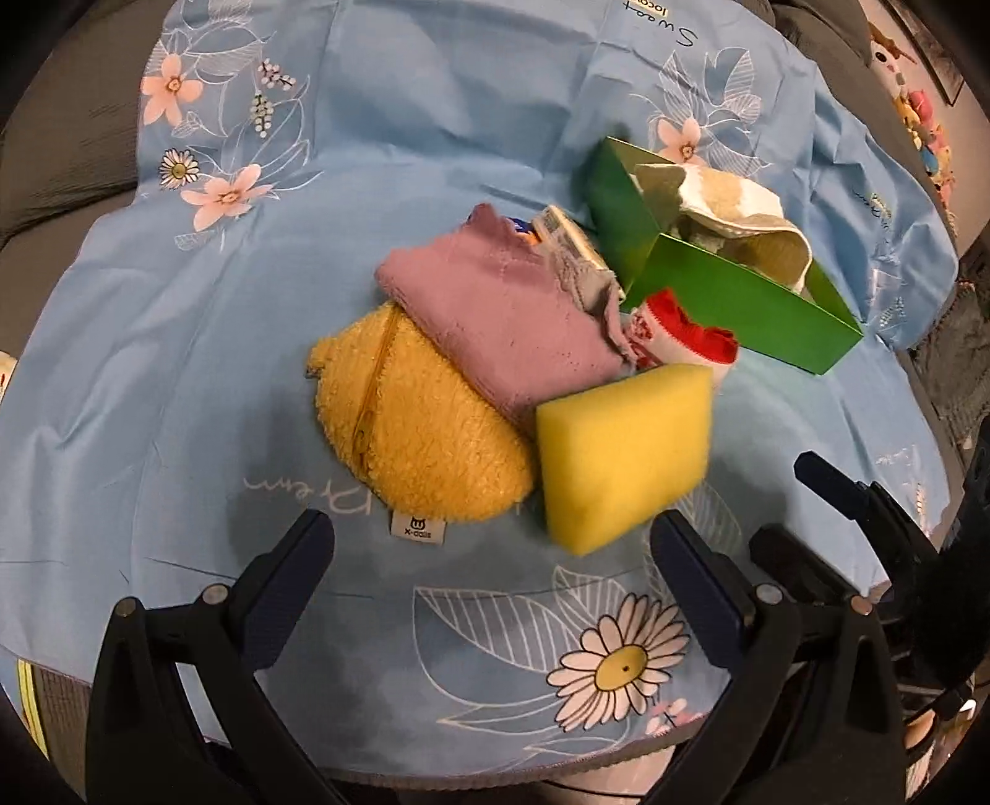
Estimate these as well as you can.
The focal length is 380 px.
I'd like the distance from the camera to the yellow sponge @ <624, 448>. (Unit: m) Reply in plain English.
Seen from the camera, the yellow sponge @ <624, 448> lies at a depth of 0.138 m.

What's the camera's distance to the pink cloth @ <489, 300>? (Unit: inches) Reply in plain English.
The camera is separated from the pink cloth @ <489, 300> by 7.4 in.

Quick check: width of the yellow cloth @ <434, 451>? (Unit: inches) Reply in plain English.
The yellow cloth @ <434, 451> measures 2.6 in across.

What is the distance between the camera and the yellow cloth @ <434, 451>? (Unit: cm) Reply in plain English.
The yellow cloth @ <434, 451> appears at a camera distance of 15.4 cm.

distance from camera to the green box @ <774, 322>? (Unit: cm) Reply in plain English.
The distance between the lens and the green box @ <774, 322> is 24.3 cm.

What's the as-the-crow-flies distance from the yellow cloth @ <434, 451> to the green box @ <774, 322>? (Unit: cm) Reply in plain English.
The Euclidean distance from the yellow cloth @ <434, 451> to the green box @ <774, 322> measures 28.1 cm.

